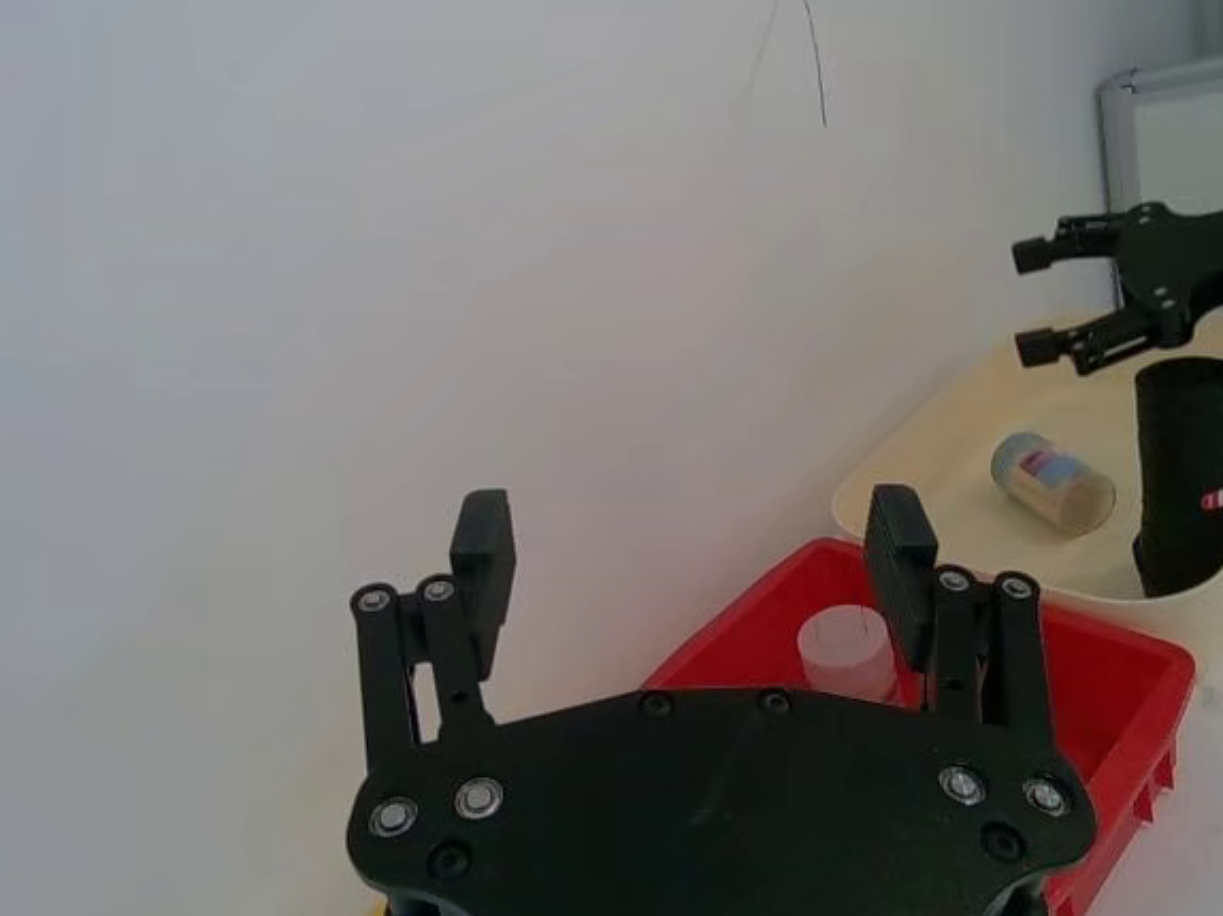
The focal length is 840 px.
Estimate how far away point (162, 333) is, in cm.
37.5
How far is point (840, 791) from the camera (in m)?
0.10
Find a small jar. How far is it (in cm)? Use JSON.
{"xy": [1055, 480], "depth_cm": 58.6}
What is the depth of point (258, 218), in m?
0.39
